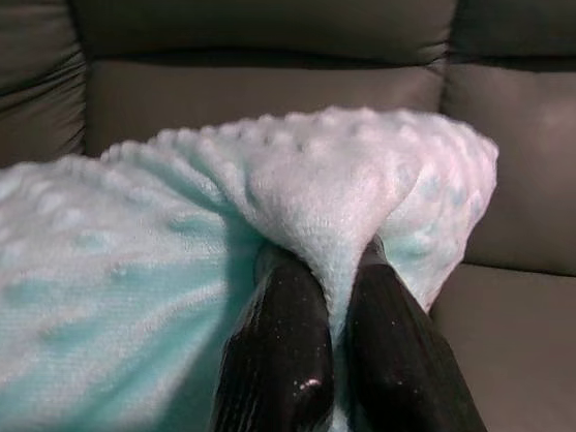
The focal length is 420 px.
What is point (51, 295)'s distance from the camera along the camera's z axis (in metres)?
0.094

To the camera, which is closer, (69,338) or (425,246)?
(69,338)

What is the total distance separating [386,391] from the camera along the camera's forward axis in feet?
0.199

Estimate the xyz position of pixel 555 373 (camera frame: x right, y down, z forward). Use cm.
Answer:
(30.0, 17.7, 48.1)

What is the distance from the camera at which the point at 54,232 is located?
0.378 ft

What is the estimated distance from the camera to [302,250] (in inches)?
3.03

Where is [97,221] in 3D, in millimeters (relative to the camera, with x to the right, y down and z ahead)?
(-54, 2, 120)

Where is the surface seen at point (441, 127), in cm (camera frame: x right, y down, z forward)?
(5.0, -2.9, 14.0)

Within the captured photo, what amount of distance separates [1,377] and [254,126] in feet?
0.321

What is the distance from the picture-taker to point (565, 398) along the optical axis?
458 mm

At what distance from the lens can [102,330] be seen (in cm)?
9.1

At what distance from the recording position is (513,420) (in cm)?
44.2

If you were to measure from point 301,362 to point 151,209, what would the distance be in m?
0.076

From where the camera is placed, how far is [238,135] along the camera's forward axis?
139 millimetres

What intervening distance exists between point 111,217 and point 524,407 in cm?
48.9

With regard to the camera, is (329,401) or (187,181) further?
(187,181)

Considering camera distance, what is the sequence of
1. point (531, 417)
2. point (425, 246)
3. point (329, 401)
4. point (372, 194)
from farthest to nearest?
point (531, 417), point (425, 246), point (372, 194), point (329, 401)

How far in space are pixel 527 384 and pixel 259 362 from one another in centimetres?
51.6

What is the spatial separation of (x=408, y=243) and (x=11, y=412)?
0.095 meters

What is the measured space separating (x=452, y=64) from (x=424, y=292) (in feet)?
1.749

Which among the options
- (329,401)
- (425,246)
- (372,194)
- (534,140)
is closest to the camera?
(329,401)

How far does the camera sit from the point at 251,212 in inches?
3.77

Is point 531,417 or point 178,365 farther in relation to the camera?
point 531,417
